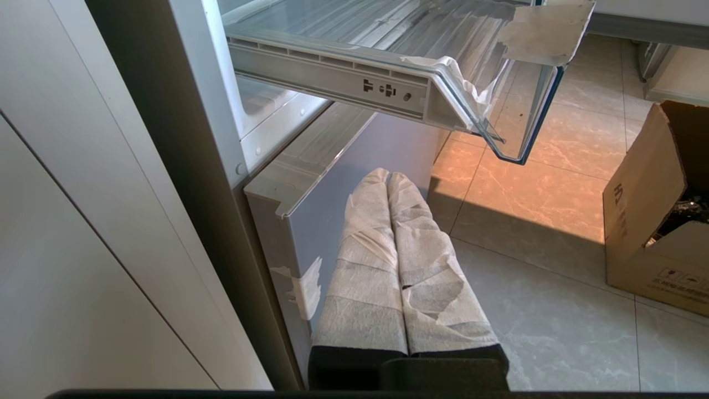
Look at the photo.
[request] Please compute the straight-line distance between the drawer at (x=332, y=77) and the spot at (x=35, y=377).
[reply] 0.304 m
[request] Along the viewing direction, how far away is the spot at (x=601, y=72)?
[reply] 2.145 m
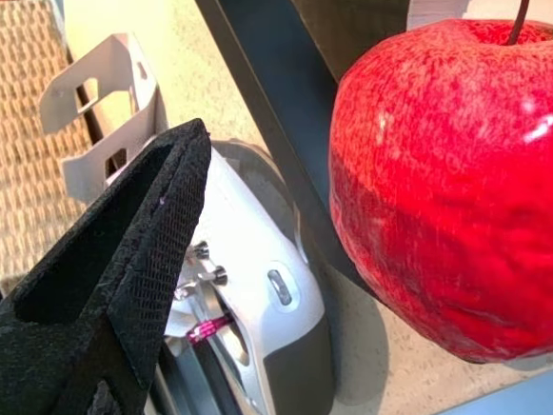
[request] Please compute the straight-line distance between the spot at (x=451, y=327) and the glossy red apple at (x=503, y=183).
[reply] 0.035 m
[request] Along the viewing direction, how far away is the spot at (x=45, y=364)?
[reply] 0.075 m
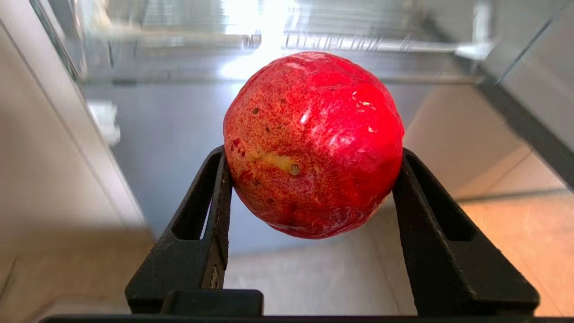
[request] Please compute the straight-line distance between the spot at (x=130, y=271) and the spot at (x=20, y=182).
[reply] 0.442 m
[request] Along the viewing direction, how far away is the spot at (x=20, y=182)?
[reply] 0.582 m
